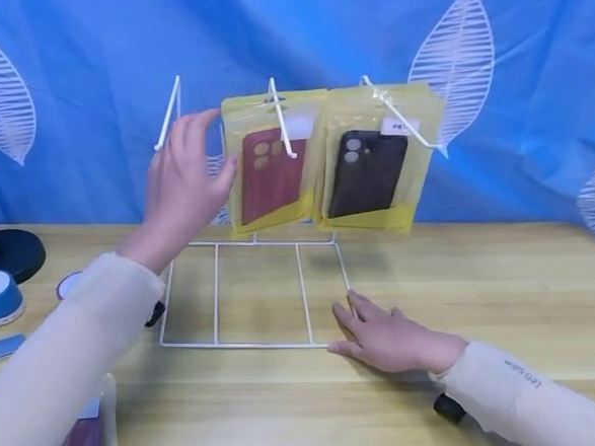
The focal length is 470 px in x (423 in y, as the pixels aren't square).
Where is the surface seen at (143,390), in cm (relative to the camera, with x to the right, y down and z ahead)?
(-17.7, 21.5, 51.5)

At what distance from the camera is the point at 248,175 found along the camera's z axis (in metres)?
0.544

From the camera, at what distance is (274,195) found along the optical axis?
23.37 inches

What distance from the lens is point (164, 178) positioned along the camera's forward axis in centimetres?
41.8

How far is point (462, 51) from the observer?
2.152ft

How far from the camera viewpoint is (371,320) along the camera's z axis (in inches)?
22.91

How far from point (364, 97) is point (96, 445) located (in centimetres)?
49.3

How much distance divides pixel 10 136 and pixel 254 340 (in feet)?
1.513

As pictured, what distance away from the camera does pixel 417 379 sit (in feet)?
1.839

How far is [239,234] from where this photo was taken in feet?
2.022

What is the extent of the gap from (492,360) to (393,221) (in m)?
0.235

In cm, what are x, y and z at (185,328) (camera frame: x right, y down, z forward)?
(-14.4, 15.2, 58.8)

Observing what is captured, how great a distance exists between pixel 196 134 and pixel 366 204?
275 millimetres

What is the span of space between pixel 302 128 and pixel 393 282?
29.6 cm

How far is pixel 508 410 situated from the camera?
0.443 metres

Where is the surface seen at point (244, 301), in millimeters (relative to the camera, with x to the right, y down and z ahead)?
(-73, 120, 640)

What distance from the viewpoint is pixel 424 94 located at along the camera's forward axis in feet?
1.834

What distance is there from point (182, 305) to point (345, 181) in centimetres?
28.2
